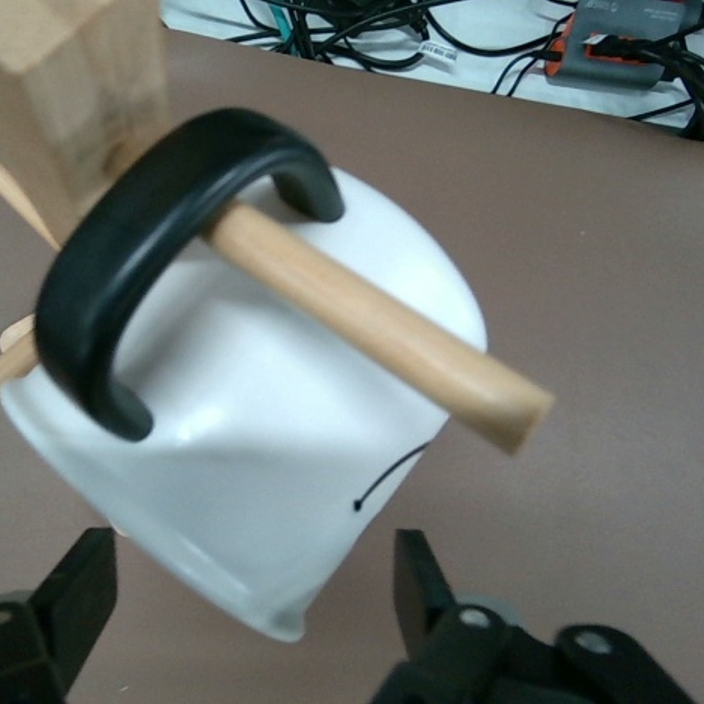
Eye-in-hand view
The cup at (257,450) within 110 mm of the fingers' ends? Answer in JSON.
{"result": true}
